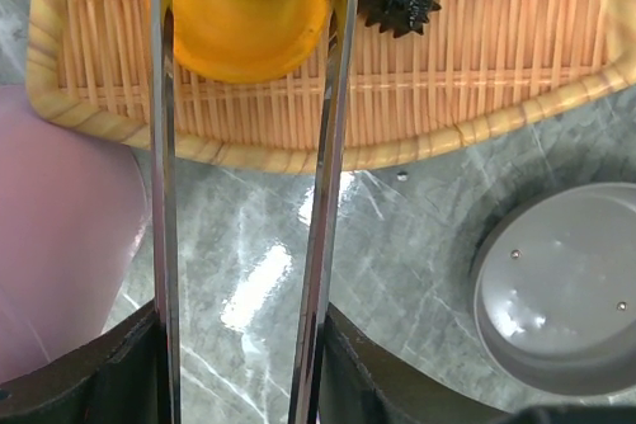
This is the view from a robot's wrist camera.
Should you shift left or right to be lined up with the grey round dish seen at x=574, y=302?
Right, judging by the image.
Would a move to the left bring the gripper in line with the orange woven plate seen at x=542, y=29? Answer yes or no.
No.
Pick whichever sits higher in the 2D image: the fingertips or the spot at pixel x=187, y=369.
The fingertips are higher in the 2D image.
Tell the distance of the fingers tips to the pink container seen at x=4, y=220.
About 6.9 centimeters straight-line.
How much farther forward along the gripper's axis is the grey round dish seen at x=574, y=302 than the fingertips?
I'd say 6.6 centimeters.
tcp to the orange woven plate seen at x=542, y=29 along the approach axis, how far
About 11.0 centimeters along the axis.
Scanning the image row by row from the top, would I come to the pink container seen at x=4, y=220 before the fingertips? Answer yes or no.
Yes.
